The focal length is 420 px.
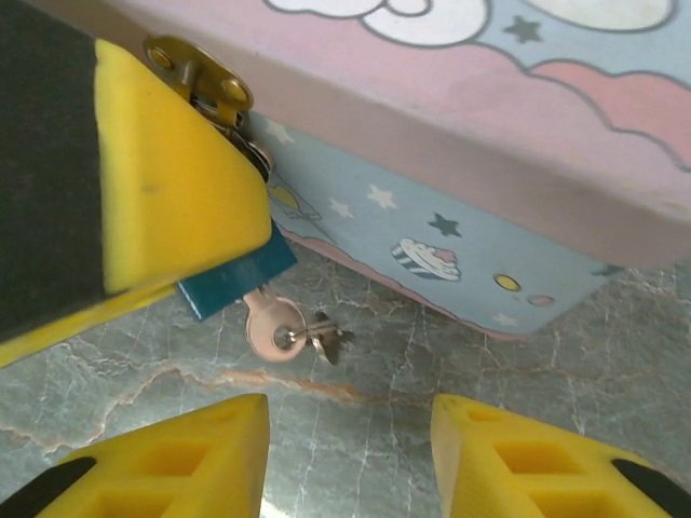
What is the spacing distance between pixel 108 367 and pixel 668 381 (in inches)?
7.94

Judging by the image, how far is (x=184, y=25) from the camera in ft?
0.22

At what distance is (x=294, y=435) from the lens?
0.15m

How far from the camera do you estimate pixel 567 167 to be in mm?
54

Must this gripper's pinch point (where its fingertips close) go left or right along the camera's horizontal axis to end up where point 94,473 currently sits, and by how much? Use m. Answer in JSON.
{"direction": "left", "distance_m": 0.038}

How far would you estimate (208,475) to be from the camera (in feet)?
0.20

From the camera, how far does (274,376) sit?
0.15 metres

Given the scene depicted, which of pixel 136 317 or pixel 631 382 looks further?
pixel 136 317

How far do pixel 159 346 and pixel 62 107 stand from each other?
0.13 meters

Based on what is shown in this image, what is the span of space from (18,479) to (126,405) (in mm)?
48

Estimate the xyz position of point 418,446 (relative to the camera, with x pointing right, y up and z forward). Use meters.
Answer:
(0.023, -0.065, 0.144)

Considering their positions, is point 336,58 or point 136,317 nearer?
point 336,58

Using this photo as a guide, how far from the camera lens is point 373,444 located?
0.15m

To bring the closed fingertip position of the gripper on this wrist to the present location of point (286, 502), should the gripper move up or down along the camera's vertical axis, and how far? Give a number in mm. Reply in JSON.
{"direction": "down", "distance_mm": 51}

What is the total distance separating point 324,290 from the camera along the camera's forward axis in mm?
159

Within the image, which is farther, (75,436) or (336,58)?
(75,436)

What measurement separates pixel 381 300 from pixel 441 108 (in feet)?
0.34

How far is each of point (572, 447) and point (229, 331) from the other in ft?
0.41

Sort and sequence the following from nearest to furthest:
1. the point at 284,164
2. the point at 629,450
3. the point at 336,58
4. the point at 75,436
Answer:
the point at 336,58 → the point at 284,164 → the point at 629,450 → the point at 75,436

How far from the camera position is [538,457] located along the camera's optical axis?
0.07 metres

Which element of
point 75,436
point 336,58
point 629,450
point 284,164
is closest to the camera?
point 336,58

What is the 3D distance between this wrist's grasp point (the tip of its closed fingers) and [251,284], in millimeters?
37

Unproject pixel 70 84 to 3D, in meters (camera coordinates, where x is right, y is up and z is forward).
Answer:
(-0.035, 0.021, 0.052)

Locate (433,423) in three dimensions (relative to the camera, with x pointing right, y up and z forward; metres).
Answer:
(0.019, -0.038, 0.094)

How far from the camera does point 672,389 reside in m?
0.14

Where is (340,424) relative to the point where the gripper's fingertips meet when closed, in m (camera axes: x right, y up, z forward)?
(-0.004, -0.025, 0.055)

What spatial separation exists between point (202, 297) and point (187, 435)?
2.4 centimetres
